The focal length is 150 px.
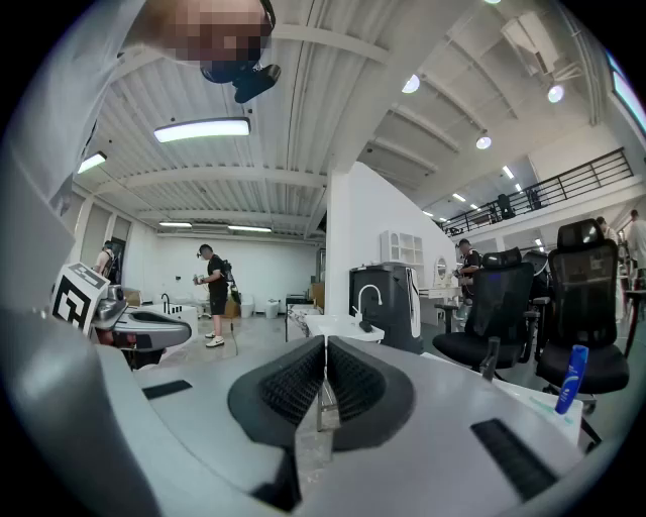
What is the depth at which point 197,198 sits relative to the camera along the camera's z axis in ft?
10.249

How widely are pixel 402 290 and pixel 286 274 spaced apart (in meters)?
4.584

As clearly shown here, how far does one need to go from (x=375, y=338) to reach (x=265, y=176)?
2.826 metres

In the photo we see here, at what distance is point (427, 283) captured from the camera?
3060 millimetres

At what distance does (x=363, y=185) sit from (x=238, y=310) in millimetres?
5392

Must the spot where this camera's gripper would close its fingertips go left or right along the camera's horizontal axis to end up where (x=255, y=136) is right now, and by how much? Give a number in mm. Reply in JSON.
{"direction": "left", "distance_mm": 966}

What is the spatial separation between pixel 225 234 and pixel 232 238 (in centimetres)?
30.4

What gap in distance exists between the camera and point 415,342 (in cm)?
152.4

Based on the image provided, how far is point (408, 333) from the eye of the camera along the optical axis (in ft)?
4.867

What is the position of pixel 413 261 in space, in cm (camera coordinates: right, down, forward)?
(190.6, 1.1, 302.7)

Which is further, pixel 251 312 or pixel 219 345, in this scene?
pixel 251 312

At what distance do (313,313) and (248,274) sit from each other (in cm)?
410.4

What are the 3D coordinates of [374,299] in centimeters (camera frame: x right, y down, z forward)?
(52.5, 40.9, 153.4)

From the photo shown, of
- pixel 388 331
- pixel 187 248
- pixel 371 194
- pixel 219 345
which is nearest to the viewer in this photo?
pixel 388 331

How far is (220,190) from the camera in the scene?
293.1 cm

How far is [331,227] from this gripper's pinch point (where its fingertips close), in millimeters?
1900

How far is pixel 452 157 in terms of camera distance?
123.75 inches

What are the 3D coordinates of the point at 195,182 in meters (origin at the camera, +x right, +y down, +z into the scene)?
(-2.813, -1.699, 2.501)

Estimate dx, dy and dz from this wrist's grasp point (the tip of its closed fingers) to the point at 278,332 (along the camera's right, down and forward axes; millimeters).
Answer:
(-1142, 1718, 3344)

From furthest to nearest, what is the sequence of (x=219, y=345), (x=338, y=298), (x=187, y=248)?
(x=187, y=248) → (x=219, y=345) → (x=338, y=298)

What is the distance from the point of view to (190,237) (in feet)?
15.273

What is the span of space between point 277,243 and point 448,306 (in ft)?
17.701

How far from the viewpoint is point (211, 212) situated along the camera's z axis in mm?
3821

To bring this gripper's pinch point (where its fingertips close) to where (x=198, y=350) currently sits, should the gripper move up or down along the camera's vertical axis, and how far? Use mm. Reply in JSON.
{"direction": "down", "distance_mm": 1455}

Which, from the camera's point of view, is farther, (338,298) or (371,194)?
(371,194)

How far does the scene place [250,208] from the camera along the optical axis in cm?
388.0

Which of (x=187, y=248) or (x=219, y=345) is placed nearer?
(x=219, y=345)
